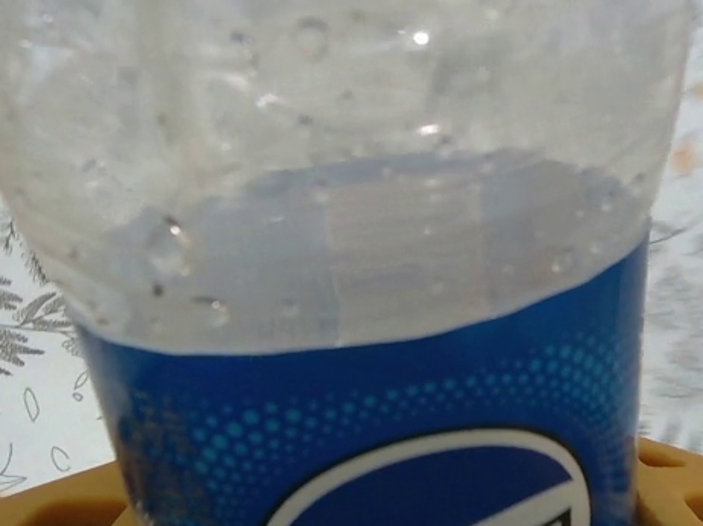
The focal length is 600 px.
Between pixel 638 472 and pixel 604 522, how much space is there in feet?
0.052

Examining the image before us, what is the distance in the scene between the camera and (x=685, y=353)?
0.325m

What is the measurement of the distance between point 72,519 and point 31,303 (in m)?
0.194

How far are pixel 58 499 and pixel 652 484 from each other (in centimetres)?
7.1

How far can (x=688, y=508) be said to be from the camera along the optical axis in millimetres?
65

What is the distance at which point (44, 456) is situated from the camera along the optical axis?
9.70 inches

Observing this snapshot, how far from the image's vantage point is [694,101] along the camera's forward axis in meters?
0.329

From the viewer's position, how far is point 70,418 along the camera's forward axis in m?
0.249

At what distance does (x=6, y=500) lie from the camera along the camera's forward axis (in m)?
0.075

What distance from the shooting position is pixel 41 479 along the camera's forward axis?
246mm

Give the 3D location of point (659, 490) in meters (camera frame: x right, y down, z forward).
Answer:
(0.036, 0.027, 0.069)

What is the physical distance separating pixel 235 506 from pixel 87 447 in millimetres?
229

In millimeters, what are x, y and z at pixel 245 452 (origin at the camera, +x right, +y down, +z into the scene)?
(-8, 14, 47)

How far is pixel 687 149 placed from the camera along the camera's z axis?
327 mm

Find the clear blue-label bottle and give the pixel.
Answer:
(341, 180)
